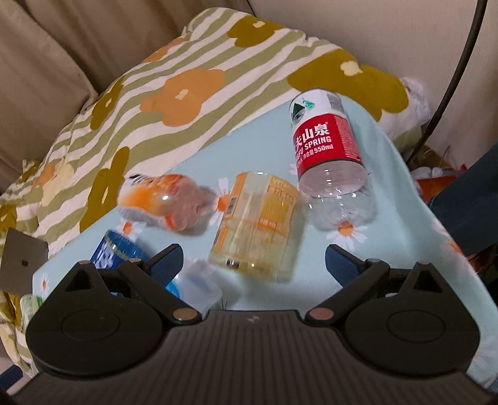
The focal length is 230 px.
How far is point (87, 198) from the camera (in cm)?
65.7
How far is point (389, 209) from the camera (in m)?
0.19
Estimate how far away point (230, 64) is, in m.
0.67
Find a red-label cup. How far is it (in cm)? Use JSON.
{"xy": [328, 156], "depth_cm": 17.1}
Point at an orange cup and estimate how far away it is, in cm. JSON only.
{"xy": [162, 202], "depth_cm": 21.0}
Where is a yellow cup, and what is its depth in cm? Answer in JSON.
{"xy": [257, 227], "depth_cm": 16.9}
